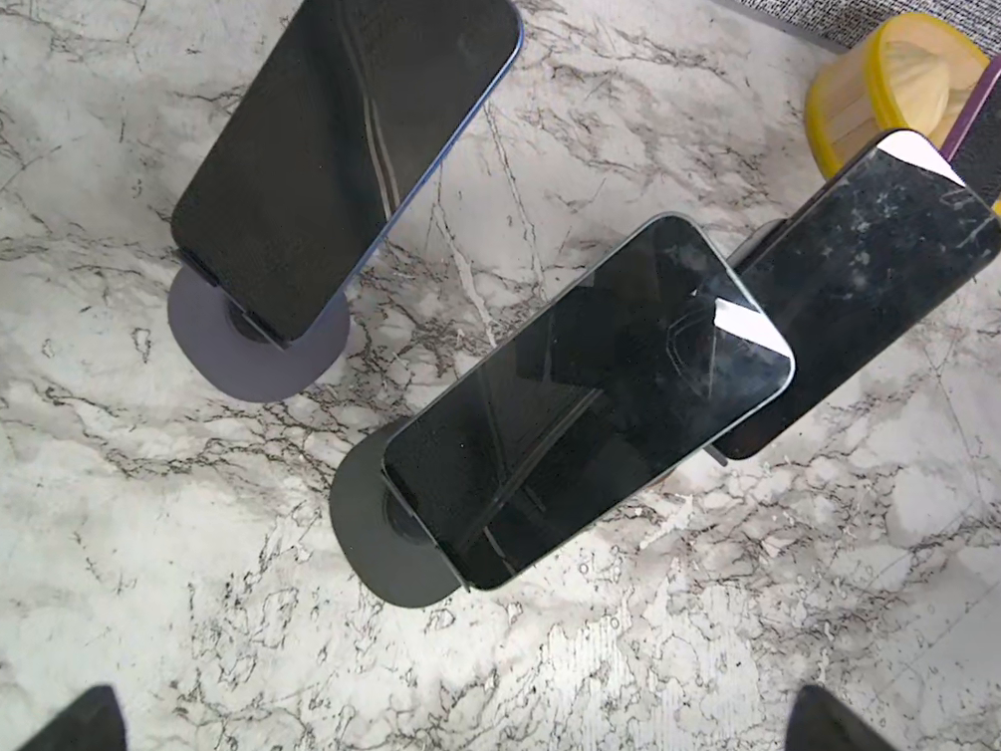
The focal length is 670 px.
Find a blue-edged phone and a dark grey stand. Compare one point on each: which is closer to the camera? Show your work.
Blue-edged phone: pixel (399, 42), depth ≈ 23.1 cm
Dark grey stand: pixel (399, 565), depth ≈ 31.4 cm
Depths: 23.1 < 31.4
Closer: blue-edged phone
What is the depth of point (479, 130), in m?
0.409
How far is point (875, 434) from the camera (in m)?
0.455
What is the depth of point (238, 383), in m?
0.314
